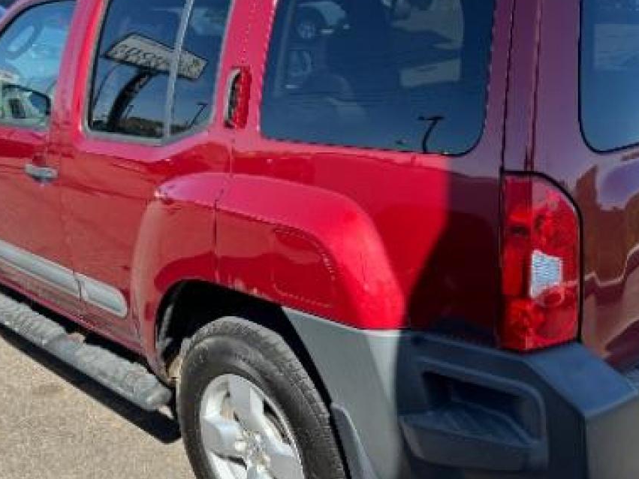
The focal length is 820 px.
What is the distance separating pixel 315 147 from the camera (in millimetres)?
2198

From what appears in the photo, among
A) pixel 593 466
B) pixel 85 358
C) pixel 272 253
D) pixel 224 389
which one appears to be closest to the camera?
pixel 593 466

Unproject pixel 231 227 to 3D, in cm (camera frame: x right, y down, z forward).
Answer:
(-25, -3, 232)

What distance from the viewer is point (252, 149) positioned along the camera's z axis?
2.35m

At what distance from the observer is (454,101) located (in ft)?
6.39

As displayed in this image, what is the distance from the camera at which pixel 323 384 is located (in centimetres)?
228

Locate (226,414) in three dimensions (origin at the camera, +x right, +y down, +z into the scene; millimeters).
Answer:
(-306, 576, 2712)

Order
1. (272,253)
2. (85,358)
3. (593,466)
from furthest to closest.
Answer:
(85,358) > (272,253) > (593,466)

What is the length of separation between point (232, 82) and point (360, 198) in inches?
24.9

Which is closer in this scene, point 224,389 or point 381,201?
point 381,201

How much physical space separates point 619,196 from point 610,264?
0.17 meters

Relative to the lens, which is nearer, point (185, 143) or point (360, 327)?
point (360, 327)

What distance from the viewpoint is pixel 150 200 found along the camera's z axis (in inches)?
106

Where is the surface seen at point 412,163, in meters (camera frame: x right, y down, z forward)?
(0.23, -0.19, 1.98)

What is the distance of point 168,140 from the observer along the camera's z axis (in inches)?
105

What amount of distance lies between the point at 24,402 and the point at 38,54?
1546mm

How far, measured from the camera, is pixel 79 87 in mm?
3083

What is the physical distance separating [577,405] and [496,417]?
0.22 m

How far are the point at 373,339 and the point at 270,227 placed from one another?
42 centimetres

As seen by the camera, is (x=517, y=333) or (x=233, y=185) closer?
(x=517, y=333)

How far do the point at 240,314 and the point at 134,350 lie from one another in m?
0.76

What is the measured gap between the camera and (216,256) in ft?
7.85

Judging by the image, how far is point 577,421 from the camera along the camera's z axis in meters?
1.79
